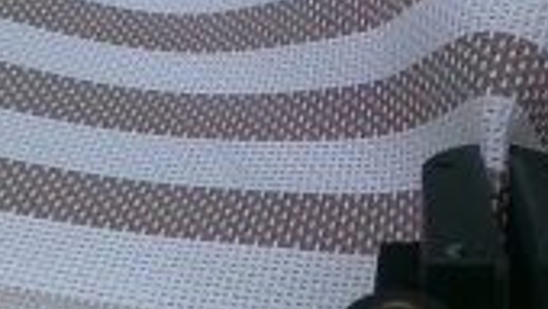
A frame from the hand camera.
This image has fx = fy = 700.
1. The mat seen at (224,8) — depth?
Maybe 0.169 m.
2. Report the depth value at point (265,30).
The camera is 0.161 m from point (265,30).
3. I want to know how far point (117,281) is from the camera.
Somewhere near 0.123 m.
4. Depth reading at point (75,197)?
Looks like 0.140 m.
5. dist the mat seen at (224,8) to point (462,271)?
Somewhere around 0.112 m.
